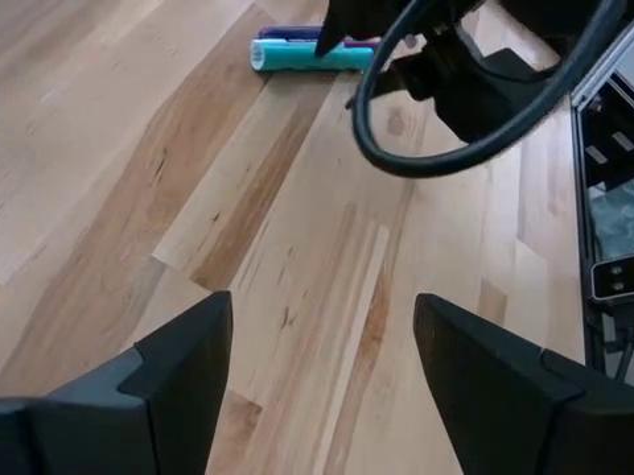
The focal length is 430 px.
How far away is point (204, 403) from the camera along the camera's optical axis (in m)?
0.079

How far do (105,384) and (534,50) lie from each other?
2.434 feet

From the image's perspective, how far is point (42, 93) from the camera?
0.218 m

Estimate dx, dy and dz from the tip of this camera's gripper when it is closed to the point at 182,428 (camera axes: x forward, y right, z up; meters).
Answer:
(-0.042, -0.025, -0.011)

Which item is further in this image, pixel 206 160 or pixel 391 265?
pixel 391 265

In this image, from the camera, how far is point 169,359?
6.7 cm

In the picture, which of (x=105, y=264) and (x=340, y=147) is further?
(x=340, y=147)

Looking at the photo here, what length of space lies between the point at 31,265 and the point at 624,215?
9.996 ft

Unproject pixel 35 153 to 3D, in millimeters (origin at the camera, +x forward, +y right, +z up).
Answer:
(204, -140, 42)

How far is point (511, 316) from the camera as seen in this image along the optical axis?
36.2 cm

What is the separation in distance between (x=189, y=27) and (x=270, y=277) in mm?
186

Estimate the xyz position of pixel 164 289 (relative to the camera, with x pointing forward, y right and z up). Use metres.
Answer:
(0.214, -0.078, -0.027)

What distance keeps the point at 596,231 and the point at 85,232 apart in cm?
305.5

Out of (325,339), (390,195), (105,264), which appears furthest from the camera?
(390,195)

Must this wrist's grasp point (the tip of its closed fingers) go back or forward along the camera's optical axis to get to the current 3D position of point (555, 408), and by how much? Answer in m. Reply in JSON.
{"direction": "back", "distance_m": 0.048}

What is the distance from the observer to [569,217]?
0.489 meters

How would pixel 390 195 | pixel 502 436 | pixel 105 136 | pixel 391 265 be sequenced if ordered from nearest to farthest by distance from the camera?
pixel 502 436, pixel 105 136, pixel 391 265, pixel 390 195

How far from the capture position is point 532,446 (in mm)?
66

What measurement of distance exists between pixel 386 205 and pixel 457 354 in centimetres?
25.0

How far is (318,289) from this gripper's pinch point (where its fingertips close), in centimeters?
15.7

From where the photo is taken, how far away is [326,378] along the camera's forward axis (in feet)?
0.804

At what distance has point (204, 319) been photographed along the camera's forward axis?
0.279 ft

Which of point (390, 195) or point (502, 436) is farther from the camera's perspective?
point (390, 195)

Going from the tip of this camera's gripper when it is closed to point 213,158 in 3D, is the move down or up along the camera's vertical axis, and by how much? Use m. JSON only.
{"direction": "up", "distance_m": 0.069}

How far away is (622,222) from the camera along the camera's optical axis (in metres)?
2.548

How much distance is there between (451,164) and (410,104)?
24.1cm

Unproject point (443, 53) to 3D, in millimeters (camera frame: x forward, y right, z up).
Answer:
(255, 73, 108)
